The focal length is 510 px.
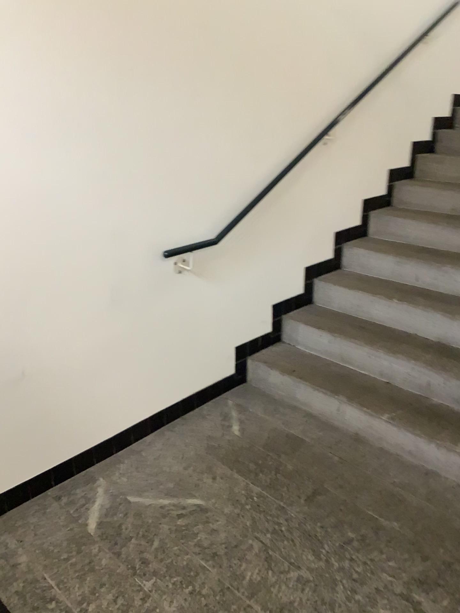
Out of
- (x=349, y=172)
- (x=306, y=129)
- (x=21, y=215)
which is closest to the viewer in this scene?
(x=21, y=215)

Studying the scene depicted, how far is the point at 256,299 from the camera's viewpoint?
2822 millimetres

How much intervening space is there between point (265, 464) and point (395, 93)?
253 cm

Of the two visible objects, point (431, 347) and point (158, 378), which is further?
point (431, 347)

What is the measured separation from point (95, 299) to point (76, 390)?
386 mm

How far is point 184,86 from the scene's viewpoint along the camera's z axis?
211 centimetres

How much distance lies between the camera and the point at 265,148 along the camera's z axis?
257 cm

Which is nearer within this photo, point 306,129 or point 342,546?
point 342,546

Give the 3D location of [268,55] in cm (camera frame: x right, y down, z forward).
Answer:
(19, -116, 242)

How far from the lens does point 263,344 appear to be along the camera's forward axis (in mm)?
2928

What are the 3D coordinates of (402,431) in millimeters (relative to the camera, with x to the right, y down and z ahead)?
(767, 581, 2262)

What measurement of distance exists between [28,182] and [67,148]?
186 mm

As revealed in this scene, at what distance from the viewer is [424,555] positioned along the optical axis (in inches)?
69.8

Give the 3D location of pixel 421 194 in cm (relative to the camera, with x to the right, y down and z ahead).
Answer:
(132, -72, 350)

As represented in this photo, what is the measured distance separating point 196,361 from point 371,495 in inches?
40.8

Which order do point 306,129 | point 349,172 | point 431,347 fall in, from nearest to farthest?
point 431,347 < point 306,129 < point 349,172

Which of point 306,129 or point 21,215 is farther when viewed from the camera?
point 306,129

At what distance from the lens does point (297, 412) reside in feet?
8.59

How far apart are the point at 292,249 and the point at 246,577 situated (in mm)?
1779

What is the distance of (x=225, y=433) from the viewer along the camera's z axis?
245 cm

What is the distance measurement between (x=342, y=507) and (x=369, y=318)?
1.21 meters

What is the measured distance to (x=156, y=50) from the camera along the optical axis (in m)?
1.97

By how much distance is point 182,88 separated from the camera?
6.90ft
